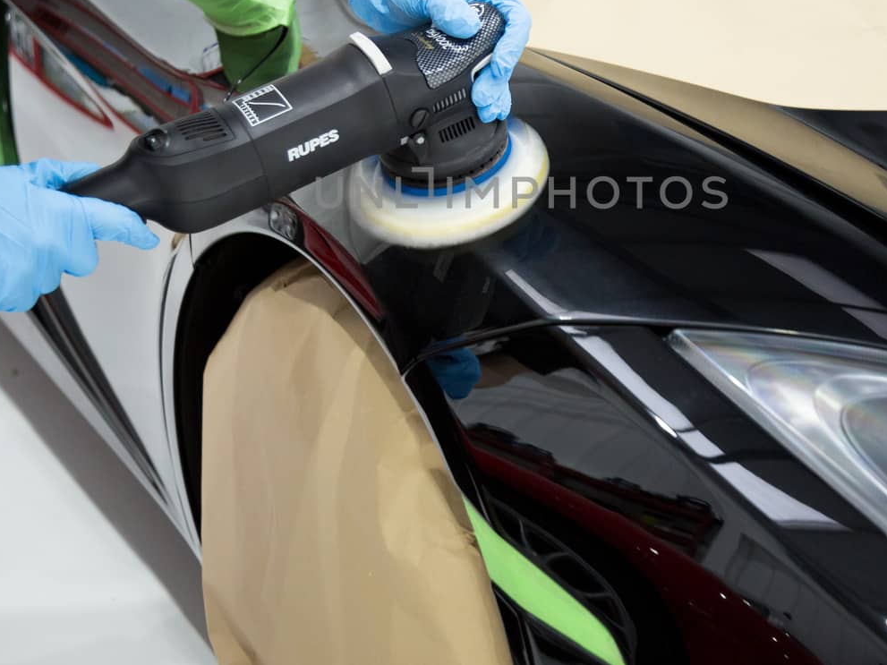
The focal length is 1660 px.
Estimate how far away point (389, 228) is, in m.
1.38
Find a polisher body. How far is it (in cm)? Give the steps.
Pixel: (315, 132)
Endpoints: (66, 188), (487, 59)
Apparent size = √((487 - 66)² + (188 - 59)²) = 440 px
Actual size ≈ 36.1 cm
Depth = focal length × actual size / apparent size = 1660 × 36.1 / 440 = 136.2 cm
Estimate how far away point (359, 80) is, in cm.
136.0
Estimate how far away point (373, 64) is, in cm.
137.1
